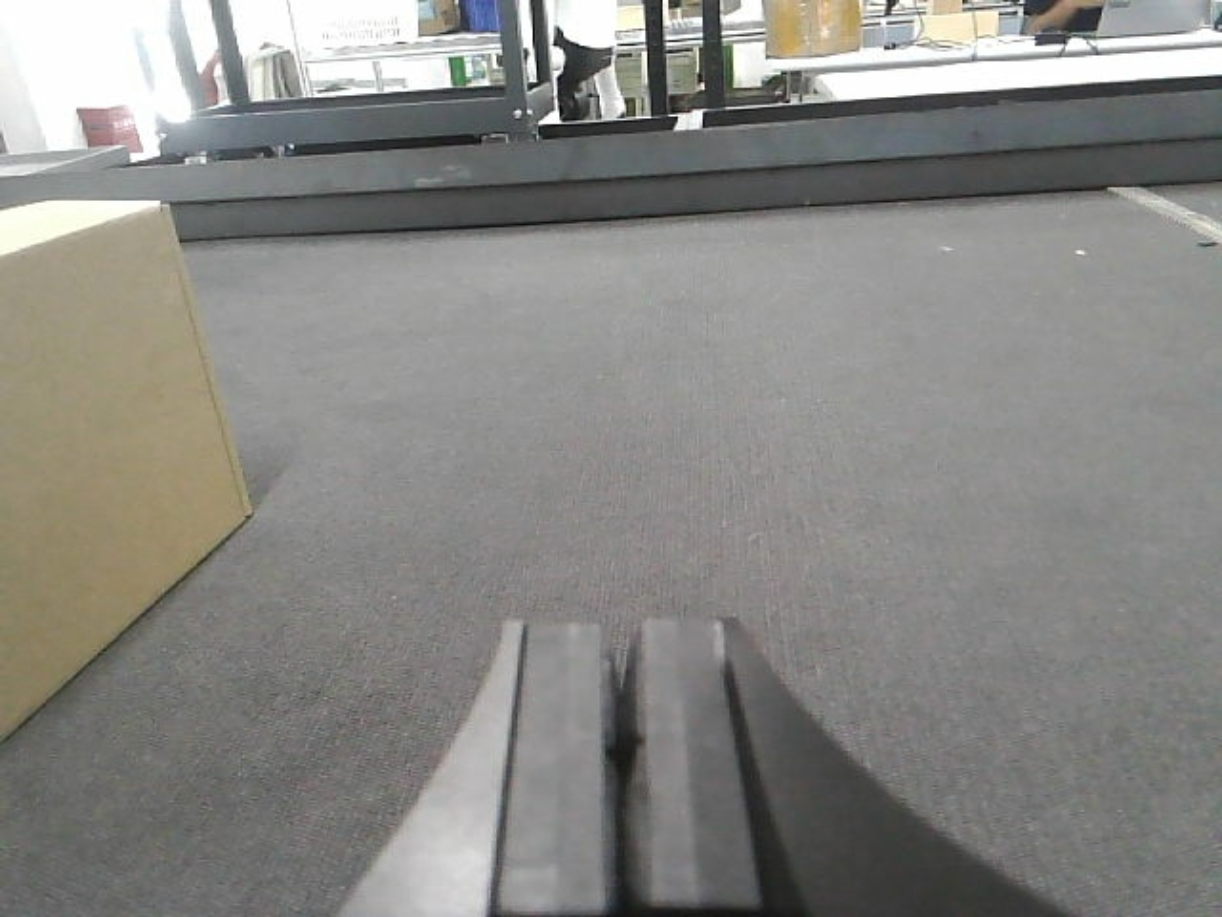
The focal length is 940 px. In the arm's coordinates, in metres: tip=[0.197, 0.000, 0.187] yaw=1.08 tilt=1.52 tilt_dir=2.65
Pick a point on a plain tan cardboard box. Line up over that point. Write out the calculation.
Plain tan cardboard box: pixel (121, 472)
Spot straight below the gripper: (611, 664)
Error right in the picture: about -0.208 m
Error up in the picture: about 0.254 m
Picture right, in the arm's axes = (cos(yaw), sin(yaw)) = (cos(1.08), sin(1.08)) = (0.471, 0.882)
Picture up, in the arm's axes = (-sin(yaw), cos(yaw)) = (-0.882, 0.471)
Move = error right * picture right + error up * picture up = -0.208 * (0.471, 0.882) + 0.254 * (-0.882, 0.471) = (-0.322, -0.064) m
Goal = tip + move = (0.197, 0.000) + (-0.322, -0.064) = (-0.125, -0.064) m
Length of the move = sqrt((-0.322)^2 + (-0.064)^2) = 0.328 m
Already lined up (within 0.02 m)? 0.328 >= 0.02, so no
